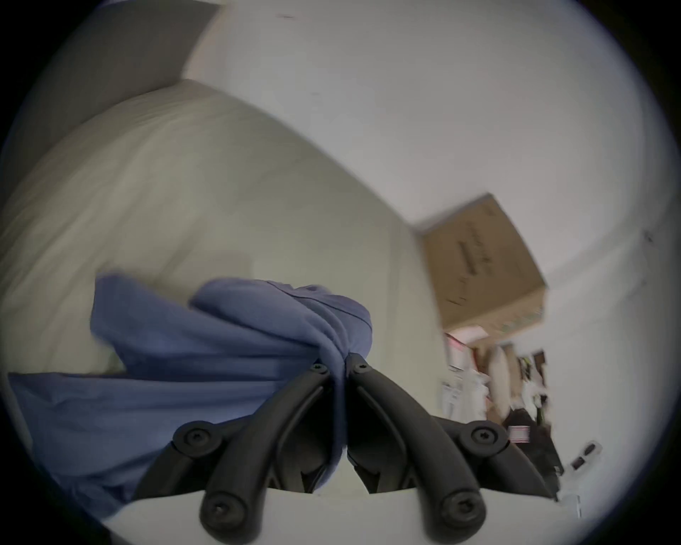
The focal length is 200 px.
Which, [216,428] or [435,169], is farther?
[435,169]

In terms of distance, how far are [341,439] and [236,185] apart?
1.550ft

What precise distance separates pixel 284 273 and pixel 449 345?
0.790 metres

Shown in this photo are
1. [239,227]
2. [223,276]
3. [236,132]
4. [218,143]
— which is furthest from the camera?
[236,132]

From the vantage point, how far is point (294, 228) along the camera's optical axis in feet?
1.487

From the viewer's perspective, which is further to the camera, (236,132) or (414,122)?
(414,122)

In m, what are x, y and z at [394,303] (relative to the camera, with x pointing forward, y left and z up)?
(0.616, -0.169, -0.094)

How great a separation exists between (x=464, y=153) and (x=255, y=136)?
0.861m

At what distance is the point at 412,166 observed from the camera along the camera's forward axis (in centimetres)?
79.9

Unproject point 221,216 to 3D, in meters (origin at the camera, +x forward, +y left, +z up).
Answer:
(0.330, 0.226, 0.107)

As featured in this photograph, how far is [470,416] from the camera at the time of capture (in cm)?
59.3

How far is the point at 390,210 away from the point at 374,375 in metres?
1.005

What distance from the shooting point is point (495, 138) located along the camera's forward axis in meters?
0.599

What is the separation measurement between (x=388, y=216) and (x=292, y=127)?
591 mm

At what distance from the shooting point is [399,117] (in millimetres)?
621

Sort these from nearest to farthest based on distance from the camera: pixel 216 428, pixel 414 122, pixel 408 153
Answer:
pixel 216 428 → pixel 414 122 → pixel 408 153

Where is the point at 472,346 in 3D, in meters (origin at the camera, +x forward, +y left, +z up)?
(0.972, -0.774, -0.427)

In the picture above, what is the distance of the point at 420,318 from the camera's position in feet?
2.308

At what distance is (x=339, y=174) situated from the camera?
2.537ft

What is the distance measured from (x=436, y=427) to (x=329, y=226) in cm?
53.9

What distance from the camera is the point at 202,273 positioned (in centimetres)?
26.9

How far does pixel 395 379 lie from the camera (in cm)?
46.3

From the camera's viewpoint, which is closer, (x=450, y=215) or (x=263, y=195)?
(x=263, y=195)
